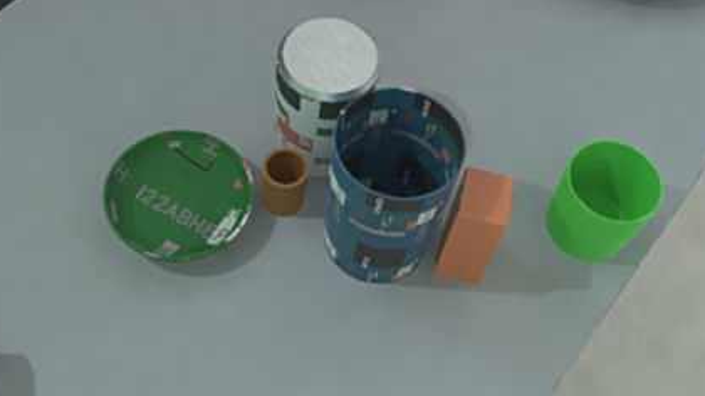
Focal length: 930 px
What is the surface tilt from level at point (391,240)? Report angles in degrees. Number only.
88

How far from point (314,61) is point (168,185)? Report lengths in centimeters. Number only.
15.5

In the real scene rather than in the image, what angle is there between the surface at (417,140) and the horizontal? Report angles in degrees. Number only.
89

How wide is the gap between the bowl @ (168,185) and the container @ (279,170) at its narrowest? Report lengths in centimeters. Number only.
0.7

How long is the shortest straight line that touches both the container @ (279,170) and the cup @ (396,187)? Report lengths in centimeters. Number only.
1.9

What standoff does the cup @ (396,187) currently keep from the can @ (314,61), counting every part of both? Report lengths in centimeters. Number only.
1.6

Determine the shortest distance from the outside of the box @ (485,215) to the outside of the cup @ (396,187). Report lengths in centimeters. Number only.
0.6

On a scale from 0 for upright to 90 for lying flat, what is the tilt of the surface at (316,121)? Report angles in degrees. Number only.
0

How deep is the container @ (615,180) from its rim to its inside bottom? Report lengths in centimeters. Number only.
6.2

